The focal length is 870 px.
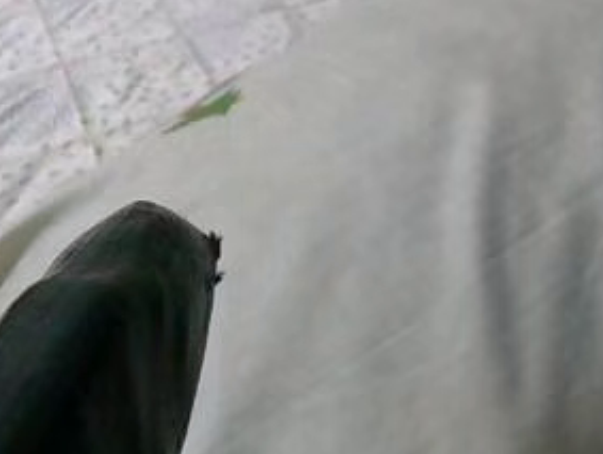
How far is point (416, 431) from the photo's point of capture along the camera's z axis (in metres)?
0.27

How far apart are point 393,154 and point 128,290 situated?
0.26 meters

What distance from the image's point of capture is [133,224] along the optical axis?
0.307 ft

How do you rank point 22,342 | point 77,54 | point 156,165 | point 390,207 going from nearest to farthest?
point 22,342 → point 390,207 → point 156,165 → point 77,54

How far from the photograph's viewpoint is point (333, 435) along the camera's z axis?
0.27 m

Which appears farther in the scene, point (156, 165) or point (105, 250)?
point (156, 165)

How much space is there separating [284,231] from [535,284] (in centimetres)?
9.3

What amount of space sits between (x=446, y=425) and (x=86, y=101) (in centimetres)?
47.5

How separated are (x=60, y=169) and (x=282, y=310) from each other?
1.172 ft

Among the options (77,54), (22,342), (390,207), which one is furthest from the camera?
(77,54)

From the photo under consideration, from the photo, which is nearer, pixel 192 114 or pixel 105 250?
pixel 105 250

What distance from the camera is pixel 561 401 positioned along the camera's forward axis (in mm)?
267

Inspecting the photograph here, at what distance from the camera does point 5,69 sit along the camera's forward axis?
0.71 metres

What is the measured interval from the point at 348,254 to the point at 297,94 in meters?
0.10

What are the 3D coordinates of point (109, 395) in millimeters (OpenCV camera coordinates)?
(-15, 14, 74)

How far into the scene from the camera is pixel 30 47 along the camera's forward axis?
728 millimetres

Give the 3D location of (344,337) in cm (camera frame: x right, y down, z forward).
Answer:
(1.5, 3.7, 28.9)

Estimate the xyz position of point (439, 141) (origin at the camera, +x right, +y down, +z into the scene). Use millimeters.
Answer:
(54, -33, 332)

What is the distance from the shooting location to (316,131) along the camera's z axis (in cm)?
35.1

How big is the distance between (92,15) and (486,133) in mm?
507

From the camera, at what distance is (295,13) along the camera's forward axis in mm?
722

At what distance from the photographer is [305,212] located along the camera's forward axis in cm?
32.3
